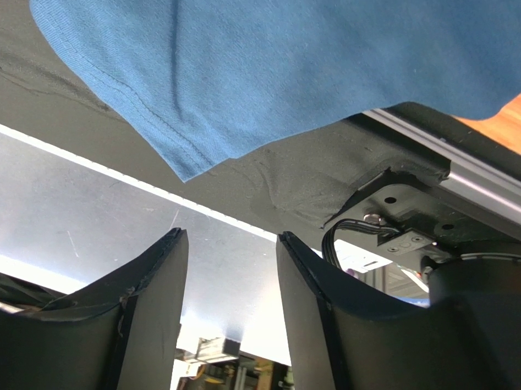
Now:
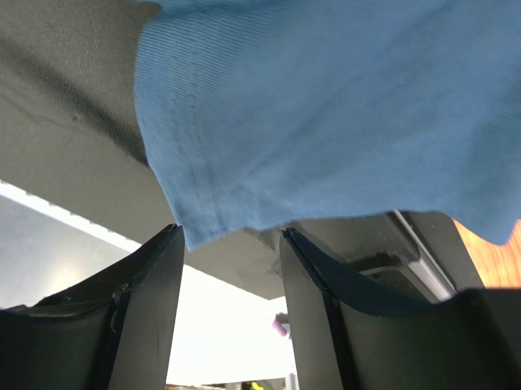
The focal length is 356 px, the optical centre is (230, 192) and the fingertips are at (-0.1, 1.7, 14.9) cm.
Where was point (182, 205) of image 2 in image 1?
[156, 139]
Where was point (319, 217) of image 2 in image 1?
[286, 137]
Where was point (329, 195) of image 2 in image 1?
[274, 109]
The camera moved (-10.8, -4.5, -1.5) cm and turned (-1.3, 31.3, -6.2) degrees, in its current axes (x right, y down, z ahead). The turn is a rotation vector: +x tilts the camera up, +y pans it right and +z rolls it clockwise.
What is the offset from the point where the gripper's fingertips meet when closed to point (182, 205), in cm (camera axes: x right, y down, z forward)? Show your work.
Same point in image 1: (156, 139)
Lens distortion: small
Corrected for the turn = (156, 139) rotated by (1.3, -31.3, 6.2) degrees = (-93, 88)
Parallax in x = -93 − 182 = -275 px
Pixels from centre = -93 − 230 = -323 px
Depth = (focal length × move right − pixels from centre × move ahead) / parallax = (356 × (-10.8) − (-323) × (-1.5)) / (-275) = (-3844.8 − 484.5) / (-275) = -4329.3 / (-275) = 15.7 cm
Right of the camera = (x − centre x) × depth / focal length = (182 − 230) × 15.7 / 356 = -2.1 cm
Down from the camera = (y − centre y) × depth / focal length = (205 − 192) × 15.7 / 356 = 0.6 cm
Offset = (right, down, depth) − fingertips = (-2.1, 0.6, 15.7) − (-0.1, 1.7, 14.9) = (-2.0, -1.1, 0.8) cm
If I closed now, would that point be between the fingertips? maybe
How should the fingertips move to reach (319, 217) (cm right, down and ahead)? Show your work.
Same point in image 1: (286, 137)
Lens distortion: small
Corrected for the turn = (286, 137) rotated by (1.3, -31.3, 6.2) degrees = (91, 120)
Parallax in x = 91 − 319 = -228 px
Pixels from centre = 91 − 230 = -139 px
Depth = (focal length × move right − pixels from centre × move ahead) / parallax = (356 × (-10.8) − (-139) × (-1.5)) / (-228) = (-3844.8 − 208.5) / (-228) = -4053.3 / (-228) = 17.8 cm
Right of the camera = (x − centre x) × depth / focal length = (319 − 230) × 17.8 / 356 = 4.5 cm
Down from the camera = (y − centre y) × depth / focal length = (217 − 192) × 17.8 / 356 = 1.2 cm
Offset = (right, down, depth) − fingertips = (4.5, 1.2, 17.8) − (-0.1, 1.7, 14.9) = (4.6, -0.5, 2.9) cm
If I closed now, would that point be between the fingertips? no
